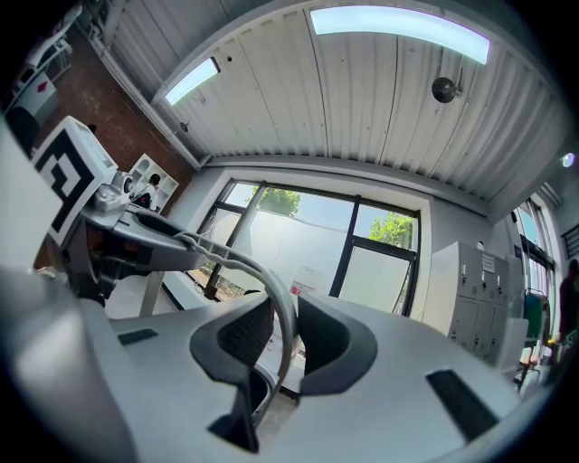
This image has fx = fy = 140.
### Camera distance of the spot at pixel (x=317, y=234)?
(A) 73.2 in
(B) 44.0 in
A

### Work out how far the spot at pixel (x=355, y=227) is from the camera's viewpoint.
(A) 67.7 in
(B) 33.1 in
A

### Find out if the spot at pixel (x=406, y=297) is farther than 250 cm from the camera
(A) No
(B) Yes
A

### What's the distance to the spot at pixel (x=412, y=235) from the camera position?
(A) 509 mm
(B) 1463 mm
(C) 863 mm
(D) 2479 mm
B

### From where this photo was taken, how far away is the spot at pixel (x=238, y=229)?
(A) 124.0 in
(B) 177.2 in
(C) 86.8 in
C

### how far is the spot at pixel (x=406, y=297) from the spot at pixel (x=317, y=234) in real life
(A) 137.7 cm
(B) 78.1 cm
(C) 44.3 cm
A

